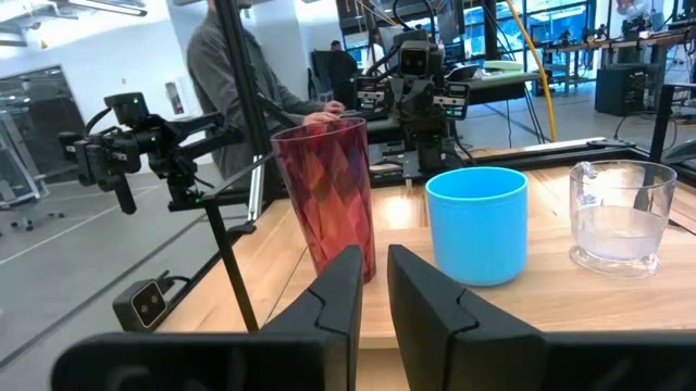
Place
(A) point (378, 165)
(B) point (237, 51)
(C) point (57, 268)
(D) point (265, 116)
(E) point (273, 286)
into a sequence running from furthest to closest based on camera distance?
(C) point (57, 268) > (A) point (378, 165) > (D) point (265, 116) > (B) point (237, 51) > (E) point (273, 286)

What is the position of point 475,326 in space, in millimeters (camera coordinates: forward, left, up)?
(60, -22, -22)

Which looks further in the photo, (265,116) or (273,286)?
(265,116)

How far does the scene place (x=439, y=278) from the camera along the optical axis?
0.082m

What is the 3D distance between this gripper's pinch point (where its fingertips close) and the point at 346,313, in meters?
0.046

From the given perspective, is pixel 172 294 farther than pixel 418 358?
Yes

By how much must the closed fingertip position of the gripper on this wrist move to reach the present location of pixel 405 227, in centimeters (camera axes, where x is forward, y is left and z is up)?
(46.0, -8.2, -2.8)

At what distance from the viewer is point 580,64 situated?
172.84 inches

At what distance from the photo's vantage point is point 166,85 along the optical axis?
14.838 feet

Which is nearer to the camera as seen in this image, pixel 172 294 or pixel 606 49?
pixel 172 294

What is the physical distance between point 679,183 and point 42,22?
18.797ft

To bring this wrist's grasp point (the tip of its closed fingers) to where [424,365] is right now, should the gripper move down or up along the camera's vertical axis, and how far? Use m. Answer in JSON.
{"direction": "down", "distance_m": 0.017}

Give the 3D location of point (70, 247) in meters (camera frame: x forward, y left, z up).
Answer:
(3.142, 2.493, -0.434)

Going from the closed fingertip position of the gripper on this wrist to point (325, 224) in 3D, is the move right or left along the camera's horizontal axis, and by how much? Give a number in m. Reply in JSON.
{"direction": "left", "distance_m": 0.030}

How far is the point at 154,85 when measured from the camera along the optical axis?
4.477 metres

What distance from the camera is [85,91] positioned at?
4295 millimetres

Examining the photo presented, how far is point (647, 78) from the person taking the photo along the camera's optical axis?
3.769m

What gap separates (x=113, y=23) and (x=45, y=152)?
70.53 inches

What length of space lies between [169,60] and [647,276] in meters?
5.199

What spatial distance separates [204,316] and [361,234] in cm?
24.0

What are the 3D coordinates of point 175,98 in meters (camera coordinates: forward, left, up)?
(4.586, 2.244, 1.314)

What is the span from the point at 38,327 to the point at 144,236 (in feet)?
3.836

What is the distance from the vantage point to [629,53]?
3.954 meters

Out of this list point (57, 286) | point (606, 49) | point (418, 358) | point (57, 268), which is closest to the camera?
point (418, 358)

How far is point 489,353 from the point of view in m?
0.050

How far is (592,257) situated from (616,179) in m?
0.076

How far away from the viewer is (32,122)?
4205mm
